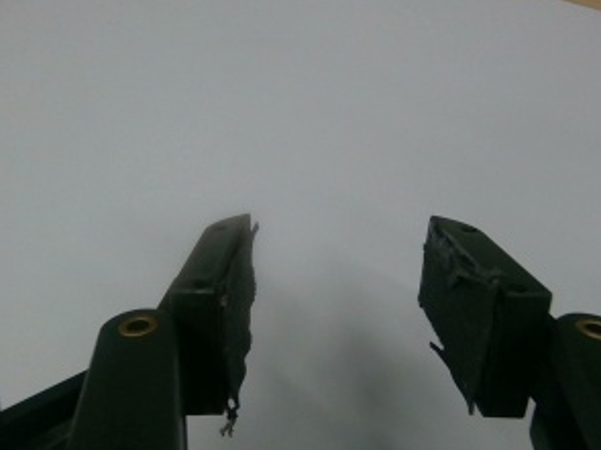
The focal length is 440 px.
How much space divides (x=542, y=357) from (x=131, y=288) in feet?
0.442

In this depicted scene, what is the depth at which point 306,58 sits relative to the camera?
25.8 cm

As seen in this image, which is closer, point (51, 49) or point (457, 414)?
point (457, 414)

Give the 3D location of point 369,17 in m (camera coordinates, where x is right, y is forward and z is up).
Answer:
(0.045, 0.292, 0.136)

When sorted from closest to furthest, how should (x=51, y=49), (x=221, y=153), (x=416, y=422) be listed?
(x=416, y=422) < (x=221, y=153) < (x=51, y=49)

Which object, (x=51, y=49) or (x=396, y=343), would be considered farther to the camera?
(x=51, y=49)

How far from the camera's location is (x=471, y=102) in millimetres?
244

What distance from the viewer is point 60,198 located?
0.602 ft

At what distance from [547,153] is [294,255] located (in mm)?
145

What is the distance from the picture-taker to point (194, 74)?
241 mm

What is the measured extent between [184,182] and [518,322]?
15.3cm

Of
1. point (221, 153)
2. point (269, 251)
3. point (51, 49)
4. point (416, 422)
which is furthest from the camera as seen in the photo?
point (51, 49)

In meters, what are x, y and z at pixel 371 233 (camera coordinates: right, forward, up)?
(0.030, 0.185, -0.004)

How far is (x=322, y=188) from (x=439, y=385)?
94 mm

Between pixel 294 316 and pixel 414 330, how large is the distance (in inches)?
1.73

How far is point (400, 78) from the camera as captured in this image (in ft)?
0.830

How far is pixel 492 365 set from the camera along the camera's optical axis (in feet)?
0.249

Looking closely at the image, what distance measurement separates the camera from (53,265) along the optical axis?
0.164 metres

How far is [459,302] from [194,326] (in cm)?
5.0

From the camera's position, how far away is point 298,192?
19.5 cm

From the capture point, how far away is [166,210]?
0.602 feet

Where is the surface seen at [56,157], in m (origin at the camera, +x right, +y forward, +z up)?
(-0.110, 0.197, 0.030)
